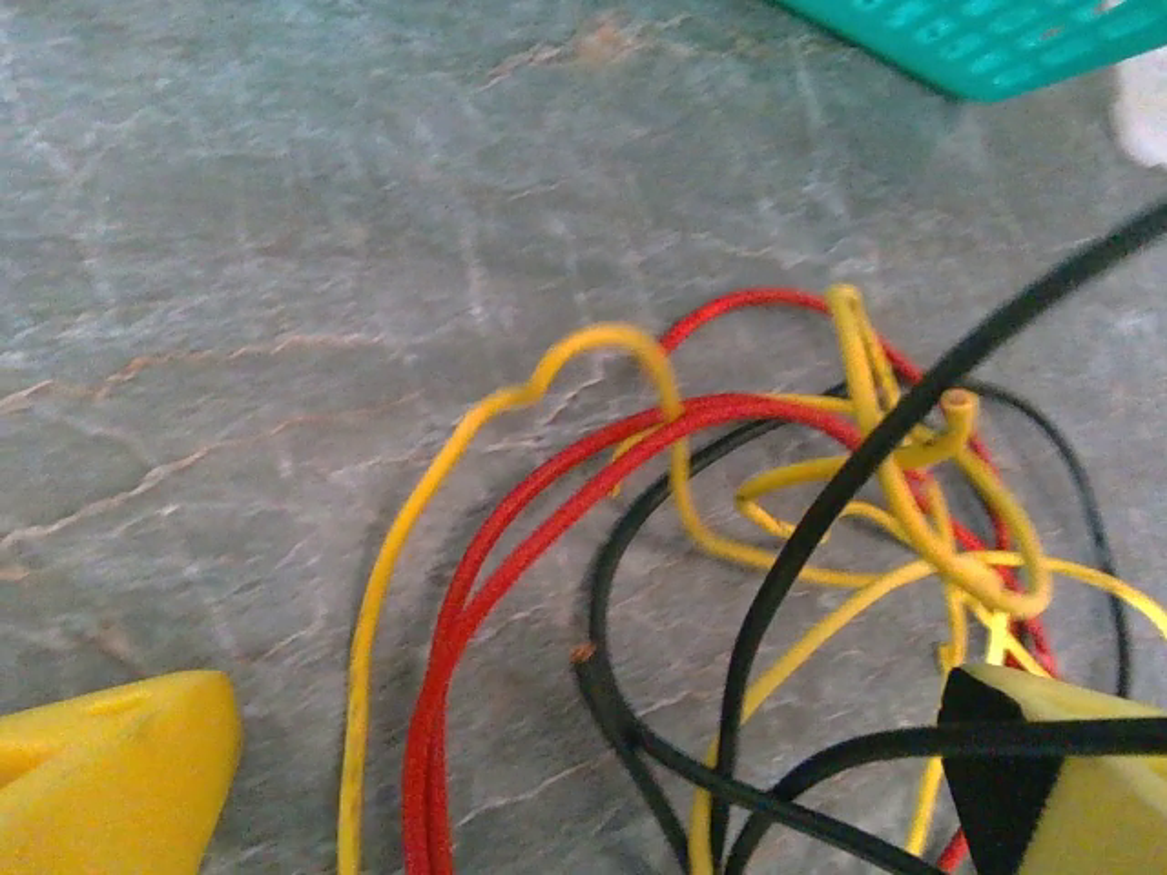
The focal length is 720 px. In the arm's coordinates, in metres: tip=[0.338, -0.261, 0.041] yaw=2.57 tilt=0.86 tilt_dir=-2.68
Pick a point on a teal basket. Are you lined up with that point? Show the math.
Teal basket: pixel (981, 50)
Going straight down, the gripper lands at: (502, 690)
Offset right in the image ≈ 0.120 m
Offset up in the image ≈ 0.154 m
Image right, in the arm's axes = (cos(yaw), sin(yaw)) = (cos(2.57), sin(2.57)) = (-0.841, 0.541)
Image up, in the arm's axes = (-sin(yaw), cos(yaw)) = (-0.541, -0.841)
Move = offset right * image right + offset up * image up = 0.120 * (-0.841, 0.541) + 0.154 * (-0.541, -0.841) = (-0.184, -0.065) m
Goal = tip + move = (0.338, -0.261) + (-0.184, -0.065) = (0.154, -0.326) m
Length of the move = sqrt((-0.184)^2 + (-0.065)^2) = 0.195 m
Lined up (within 0.02 m)? 0.195 >= 0.02, so no
